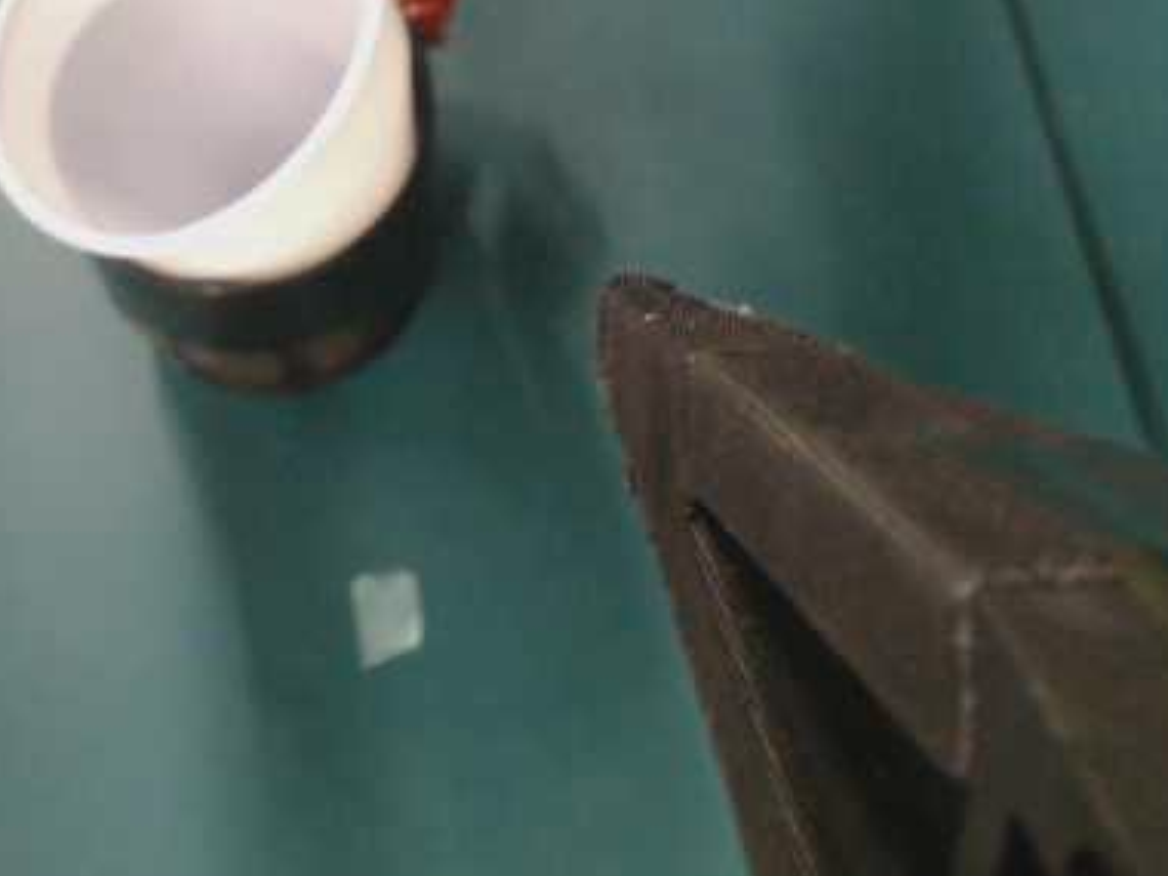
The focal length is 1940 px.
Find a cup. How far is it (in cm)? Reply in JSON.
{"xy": [198, 75], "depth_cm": 37.5}
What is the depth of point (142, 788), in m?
0.364
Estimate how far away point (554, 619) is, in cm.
36.7
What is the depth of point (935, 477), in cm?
7.9
